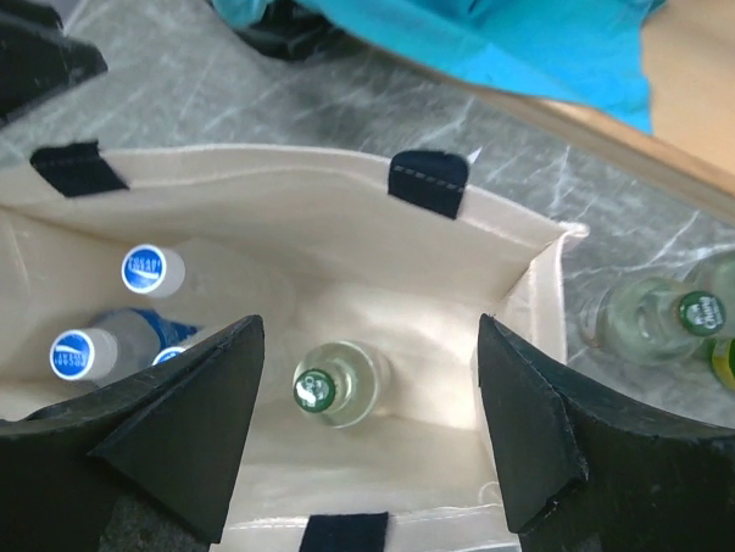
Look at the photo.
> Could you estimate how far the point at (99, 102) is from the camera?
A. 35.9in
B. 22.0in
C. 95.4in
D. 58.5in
B
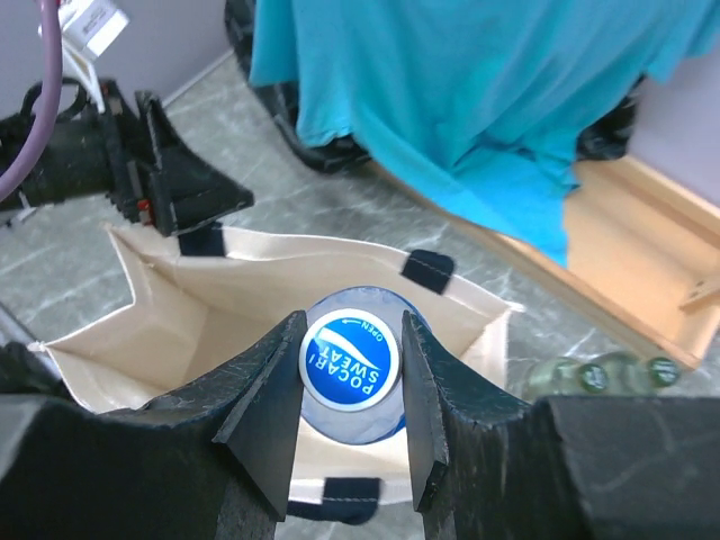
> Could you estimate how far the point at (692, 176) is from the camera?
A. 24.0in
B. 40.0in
A
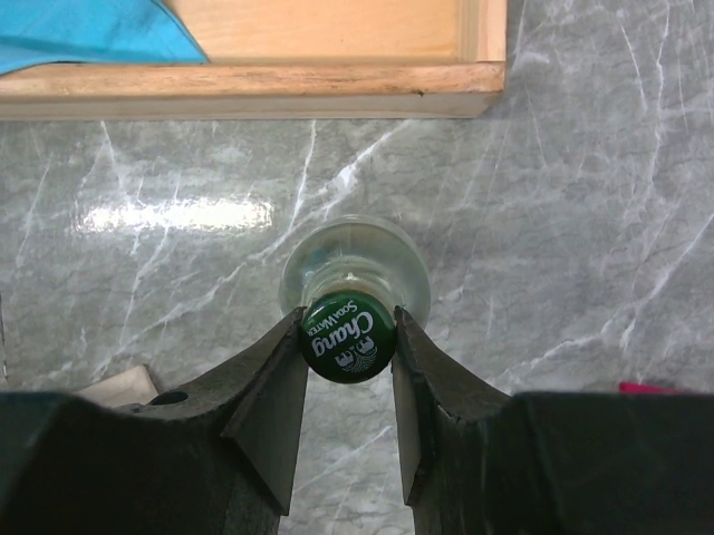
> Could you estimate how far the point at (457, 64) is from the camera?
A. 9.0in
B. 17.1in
A
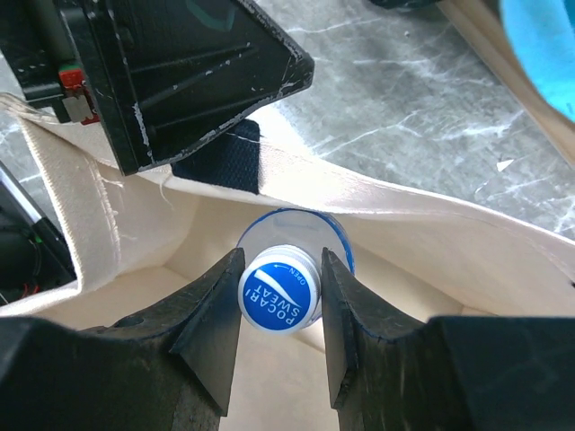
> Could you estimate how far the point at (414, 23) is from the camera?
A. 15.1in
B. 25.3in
A
